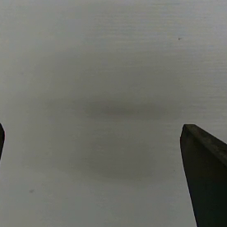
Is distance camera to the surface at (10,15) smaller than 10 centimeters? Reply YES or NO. NO
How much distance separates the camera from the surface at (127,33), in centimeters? Approximately 27.3 centimeters.
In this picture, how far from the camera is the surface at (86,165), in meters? I'd estimate 0.328 meters.
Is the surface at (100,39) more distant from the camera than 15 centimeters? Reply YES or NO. YES
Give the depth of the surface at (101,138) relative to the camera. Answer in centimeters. Maybe 31.5 centimeters.
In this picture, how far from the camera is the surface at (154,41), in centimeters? Depth: 27.3 centimeters.
